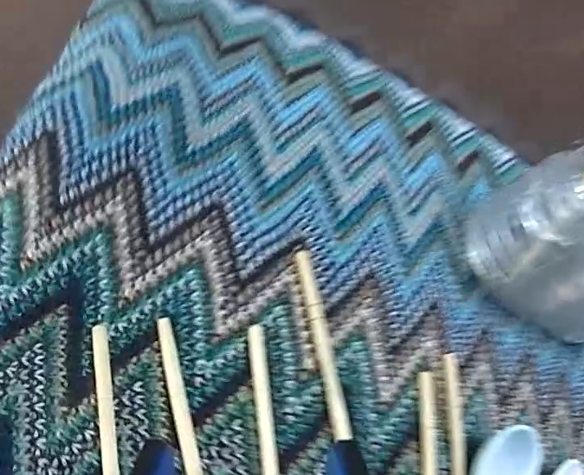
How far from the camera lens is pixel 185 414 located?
172 millimetres

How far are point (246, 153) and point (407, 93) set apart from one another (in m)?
0.168

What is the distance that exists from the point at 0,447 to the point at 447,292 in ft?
0.770

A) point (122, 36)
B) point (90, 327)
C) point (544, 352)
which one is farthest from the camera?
point (544, 352)

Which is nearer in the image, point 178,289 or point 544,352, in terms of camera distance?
point 178,289

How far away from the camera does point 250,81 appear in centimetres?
28.3

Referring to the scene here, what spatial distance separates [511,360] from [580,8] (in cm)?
25.1

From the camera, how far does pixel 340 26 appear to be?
1.137ft

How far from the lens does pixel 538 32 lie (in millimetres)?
310

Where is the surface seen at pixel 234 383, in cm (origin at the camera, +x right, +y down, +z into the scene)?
(-2.3, 5.7, 18.8)

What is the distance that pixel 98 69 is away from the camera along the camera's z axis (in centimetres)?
22.8

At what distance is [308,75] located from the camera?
1.024 ft

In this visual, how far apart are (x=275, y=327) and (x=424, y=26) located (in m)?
0.253

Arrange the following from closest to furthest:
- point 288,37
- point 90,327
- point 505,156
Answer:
1. point 90,327
2. point 288,37
3. point 505,156

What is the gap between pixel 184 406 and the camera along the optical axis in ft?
0.571

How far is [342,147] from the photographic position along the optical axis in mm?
289

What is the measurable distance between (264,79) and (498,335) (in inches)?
8.12

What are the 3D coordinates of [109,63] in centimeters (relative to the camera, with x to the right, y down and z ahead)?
(-9.1, -9.3, 23.4)

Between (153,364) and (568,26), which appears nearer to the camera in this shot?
(153,364)

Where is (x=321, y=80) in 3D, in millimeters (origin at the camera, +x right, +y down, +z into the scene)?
(21, -104, 316)

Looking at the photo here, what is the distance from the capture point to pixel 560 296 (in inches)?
10.59

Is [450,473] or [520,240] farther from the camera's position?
[520,240]

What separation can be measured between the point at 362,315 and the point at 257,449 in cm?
8.5
